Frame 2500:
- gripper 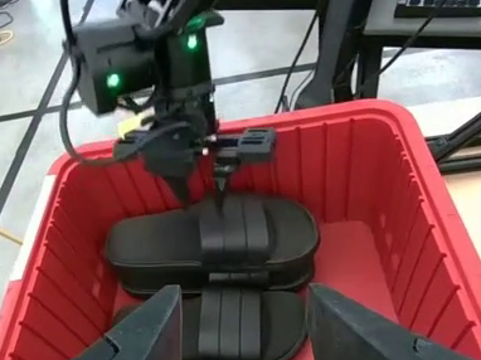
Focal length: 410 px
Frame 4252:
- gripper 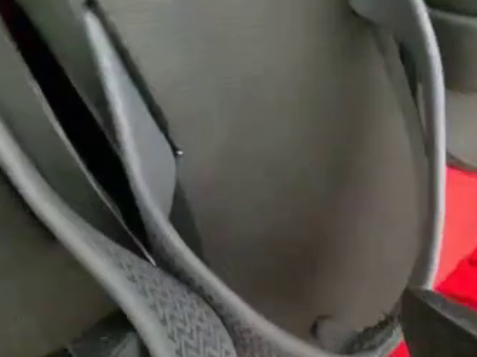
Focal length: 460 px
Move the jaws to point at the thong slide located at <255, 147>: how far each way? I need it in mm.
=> left by 7 mm and up by 30 mm
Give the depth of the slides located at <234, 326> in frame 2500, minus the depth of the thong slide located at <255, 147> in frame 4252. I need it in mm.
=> 349 mm
